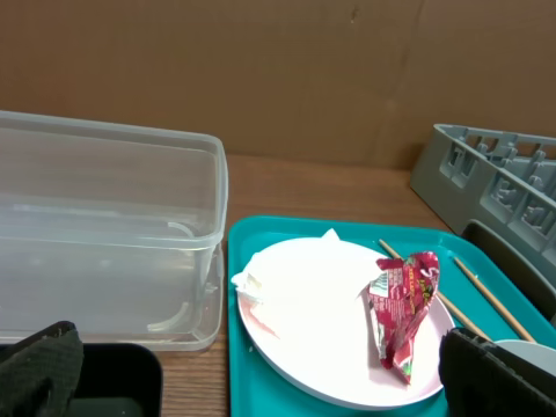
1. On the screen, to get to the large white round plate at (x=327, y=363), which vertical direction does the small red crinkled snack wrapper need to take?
Down.
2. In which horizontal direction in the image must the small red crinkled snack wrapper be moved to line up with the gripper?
Left.
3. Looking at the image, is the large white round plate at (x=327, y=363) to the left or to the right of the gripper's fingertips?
Right.
